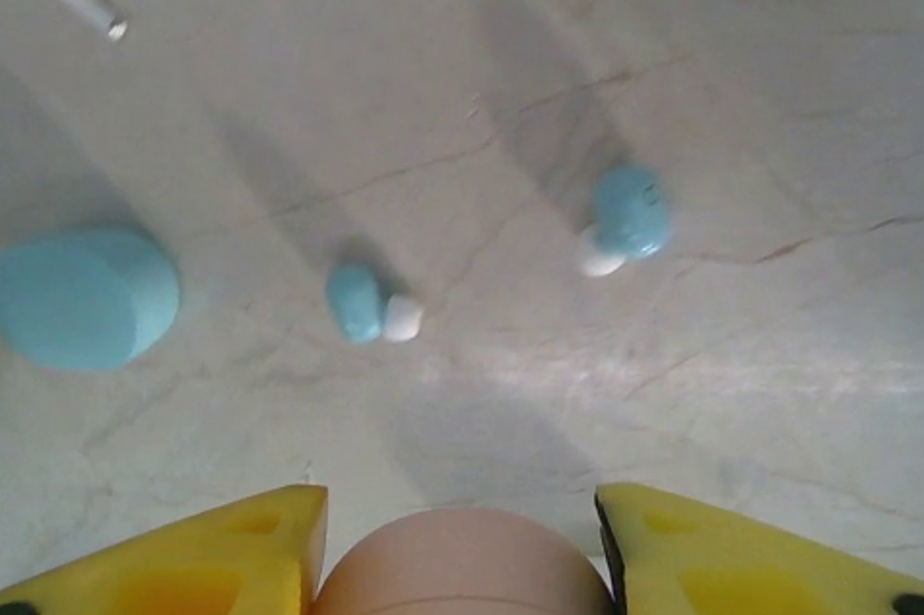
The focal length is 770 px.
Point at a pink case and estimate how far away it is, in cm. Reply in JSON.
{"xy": [461, 614], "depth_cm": 7.6}
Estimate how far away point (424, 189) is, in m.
0.198
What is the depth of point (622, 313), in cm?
19.1
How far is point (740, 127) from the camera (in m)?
0.168
